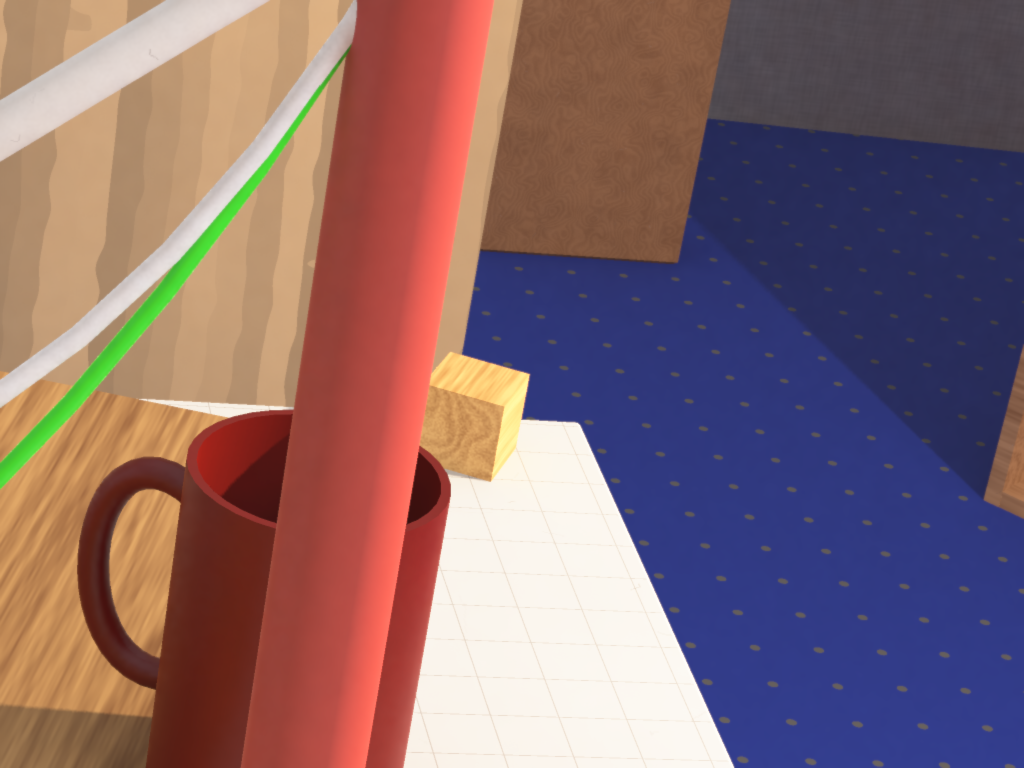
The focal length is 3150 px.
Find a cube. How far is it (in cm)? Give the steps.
Location: (473, 415)
Edge pixels: (456, 471), (487, 362)
Size in pixels = sqrt((487 - 456)^2 + (471 - 362)^2) = 113 px
Physical size ≈ 4.4 cm
Depth = focal length * physical size / size in pixels = 3150 * 4.4 / 113 = 122.7 cm
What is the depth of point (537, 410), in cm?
275.7
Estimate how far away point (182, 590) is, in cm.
92.2
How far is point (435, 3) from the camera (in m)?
0.564
